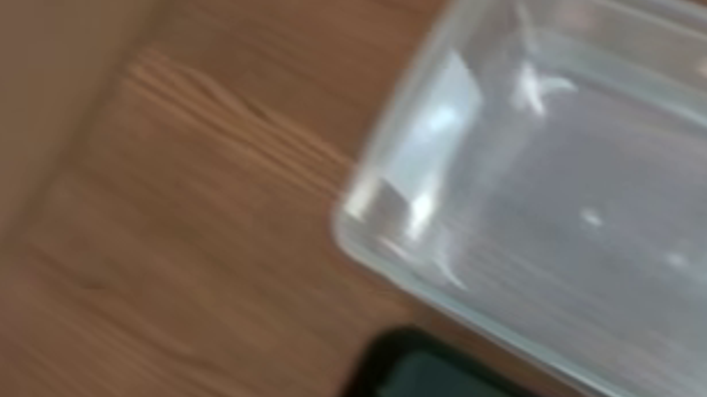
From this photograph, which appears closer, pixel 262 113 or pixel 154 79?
pixel 262 113

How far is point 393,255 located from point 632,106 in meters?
0.172

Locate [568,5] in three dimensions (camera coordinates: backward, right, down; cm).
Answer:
(-39.4, 11.5, -10.3)

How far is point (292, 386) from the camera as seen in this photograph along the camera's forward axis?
1.526 ft

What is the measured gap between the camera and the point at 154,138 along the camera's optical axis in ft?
1.846

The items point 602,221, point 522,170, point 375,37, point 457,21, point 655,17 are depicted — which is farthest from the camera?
point 375,37

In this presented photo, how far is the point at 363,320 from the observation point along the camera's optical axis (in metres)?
0.463

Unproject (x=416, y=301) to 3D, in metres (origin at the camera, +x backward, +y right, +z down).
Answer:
(-0.454, 0.040, 0.063)

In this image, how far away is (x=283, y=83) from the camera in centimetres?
54.0

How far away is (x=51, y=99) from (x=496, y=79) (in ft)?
1.035

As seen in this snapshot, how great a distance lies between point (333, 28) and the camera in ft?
1.774

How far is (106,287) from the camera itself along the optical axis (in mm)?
537

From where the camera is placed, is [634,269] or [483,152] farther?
[483,152]

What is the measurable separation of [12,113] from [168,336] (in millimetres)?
186

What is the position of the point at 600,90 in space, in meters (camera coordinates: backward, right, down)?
(-0.453, 0.153, -0.067)

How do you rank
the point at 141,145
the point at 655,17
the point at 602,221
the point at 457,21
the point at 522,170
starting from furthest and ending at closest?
the point at 141,145, the point at 522,170, the point at 602,221, the point at 457,21, the point at 655,17

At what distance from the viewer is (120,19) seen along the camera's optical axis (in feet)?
1.902

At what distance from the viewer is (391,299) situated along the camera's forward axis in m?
0.461

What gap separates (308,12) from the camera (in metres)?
0.552

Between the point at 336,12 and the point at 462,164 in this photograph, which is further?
the point at 336,12

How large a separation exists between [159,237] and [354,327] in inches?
6.23

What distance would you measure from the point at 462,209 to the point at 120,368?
0.819ft

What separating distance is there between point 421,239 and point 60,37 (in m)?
0.288
